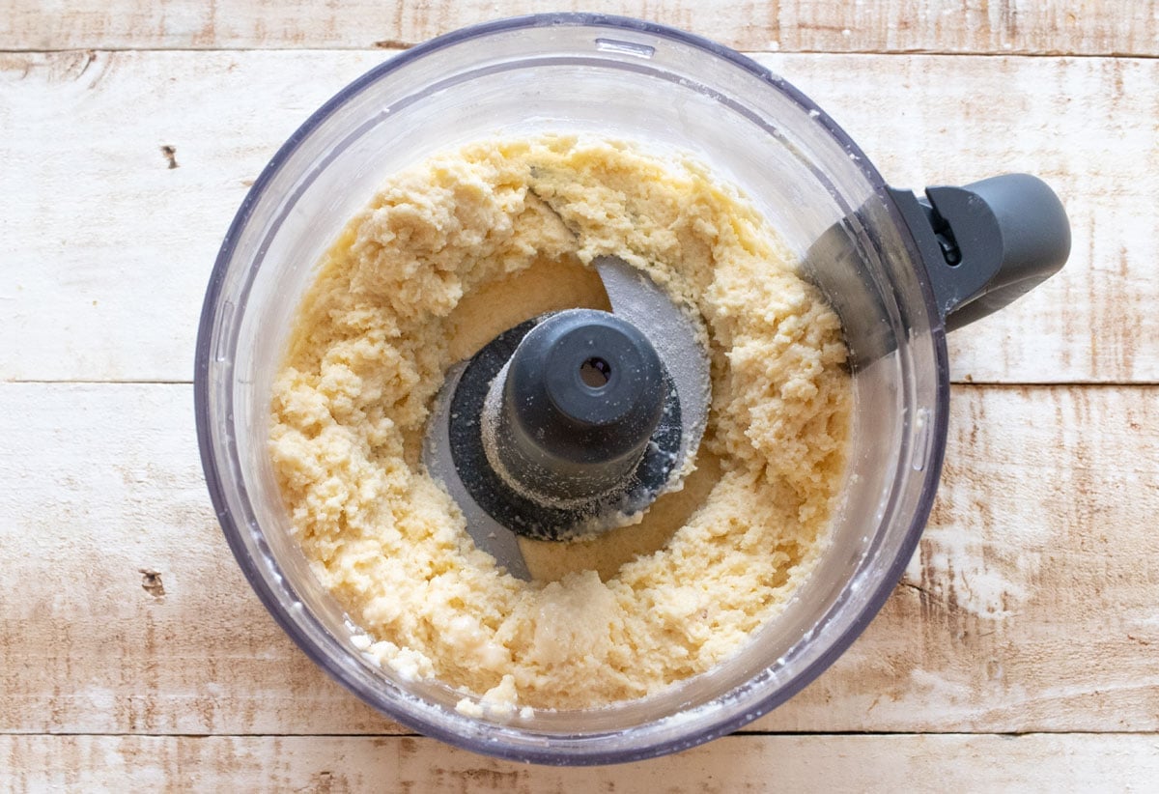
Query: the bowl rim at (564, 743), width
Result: roughly 18.3 cm
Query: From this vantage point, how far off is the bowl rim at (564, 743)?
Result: roughly 38.2 cm
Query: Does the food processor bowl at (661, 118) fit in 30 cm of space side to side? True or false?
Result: true
